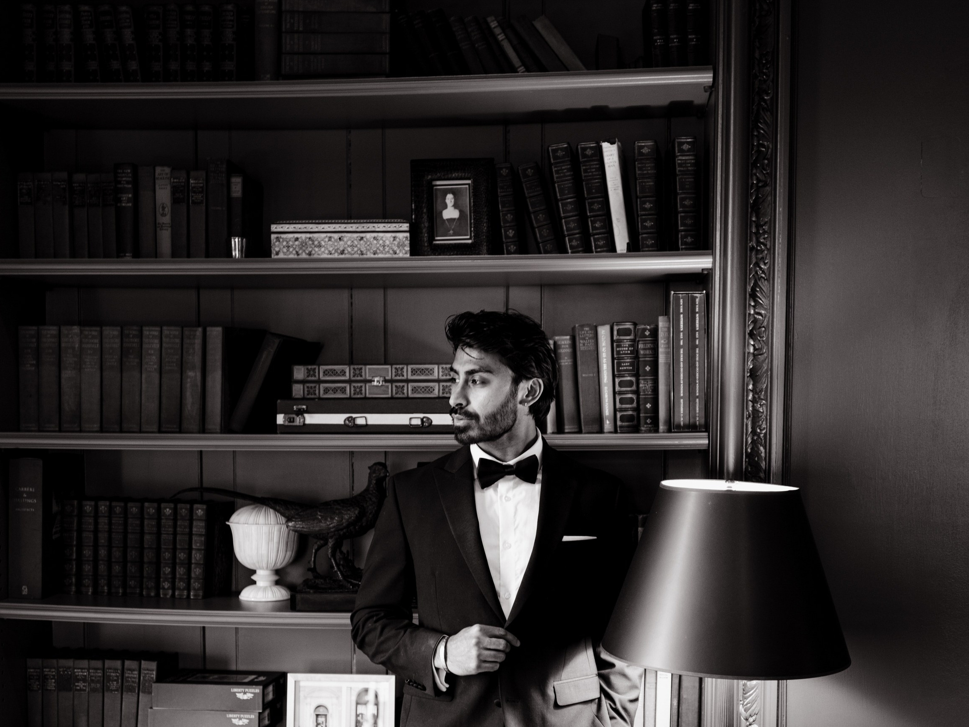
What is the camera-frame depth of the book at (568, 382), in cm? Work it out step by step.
Opposite edges: (563, 335), (569, 432)
Physical size across the view ≈ 21.4 cm
Size in pixels = sqrt((569 - 563)^2 + (432 - 335)^2) = 97 px
Focal length ≈ 1310 px
Depth = focal length * physical size / size in pixels = 1310 * 21.4 / 97 = 289.0 cm
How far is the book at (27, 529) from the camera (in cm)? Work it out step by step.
Opposite edges: (25, 457), (25, 599)
Physical size across the view ≈ 33.1 cm
Size in pixels = 599 - 457 = 142 px
Depth = focal length * physical size / size in pixels = 1310 * 33.1 / 142 = 305.4 cm
